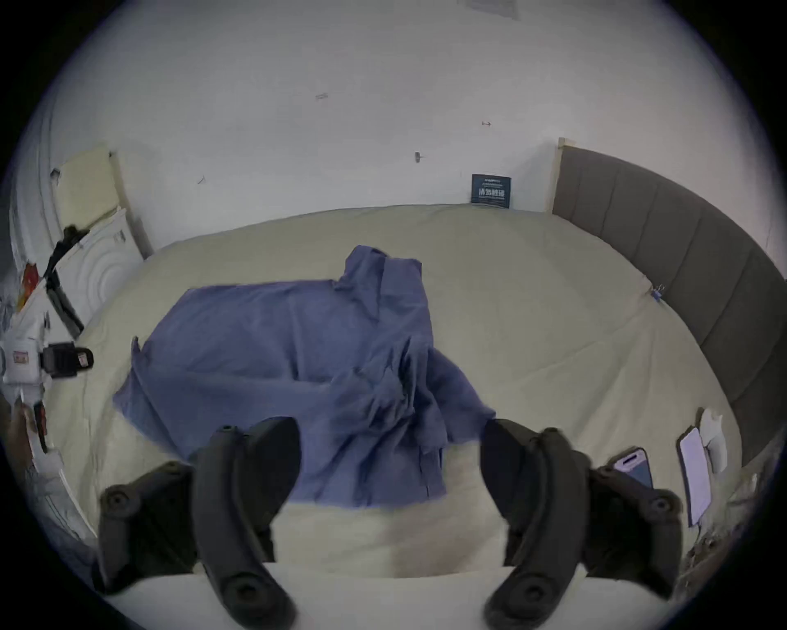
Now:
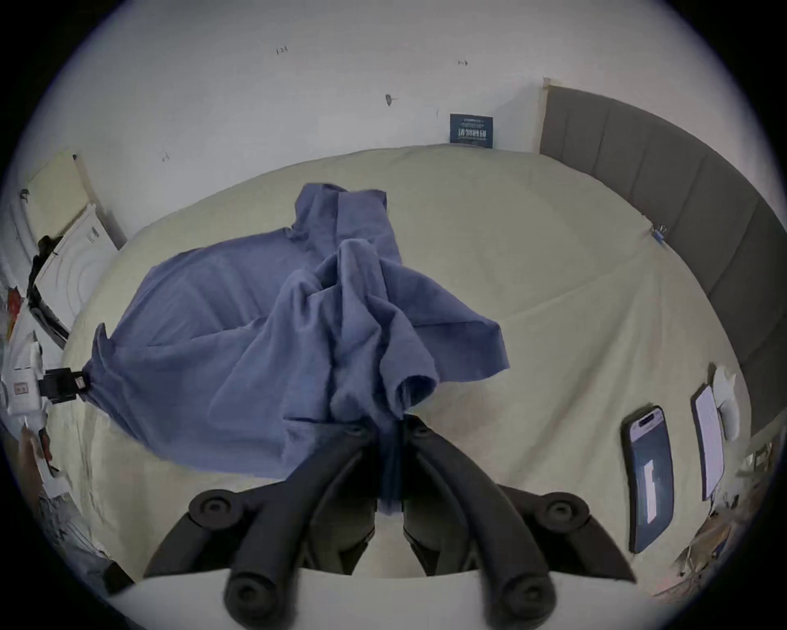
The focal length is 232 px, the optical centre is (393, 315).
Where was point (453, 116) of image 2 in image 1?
[475, 176]
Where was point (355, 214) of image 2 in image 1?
[399, 282]
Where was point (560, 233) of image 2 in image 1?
[565, 300]
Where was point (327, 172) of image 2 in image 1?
[364, 225]
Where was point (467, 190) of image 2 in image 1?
[488, 257]
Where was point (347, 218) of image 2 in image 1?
[391, 283]
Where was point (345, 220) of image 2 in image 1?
[389, 283]
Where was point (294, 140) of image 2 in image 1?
[329, 186]
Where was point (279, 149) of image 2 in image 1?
[314, 191]
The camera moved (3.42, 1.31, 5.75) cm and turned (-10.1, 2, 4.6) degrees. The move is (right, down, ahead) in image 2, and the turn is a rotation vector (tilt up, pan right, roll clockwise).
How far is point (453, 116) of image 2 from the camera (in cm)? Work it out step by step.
In image 1: (475, 176)
Lens distortion: too large to triangulate
Depth by eye ≈ 62.5 cm
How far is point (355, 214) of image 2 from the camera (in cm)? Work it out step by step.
In image 1: (399, 282)
Lens distortion: small
Without the rotation = (399, 282) rotated by (10.1, -2, -4.6) degrees = (387, 239)
Shift in x = 387 - 355 = 32 px
Pixels from centre = 387 - 393 = -6 px
Depth = (focal length · move right - pixels from centre · move ahead) / shift = (232 · 3.42 - (-6) · 5.75) / 32 = (793.44 - (-34.5)) / 32 = 827.94 / 32 = 25.9 cm
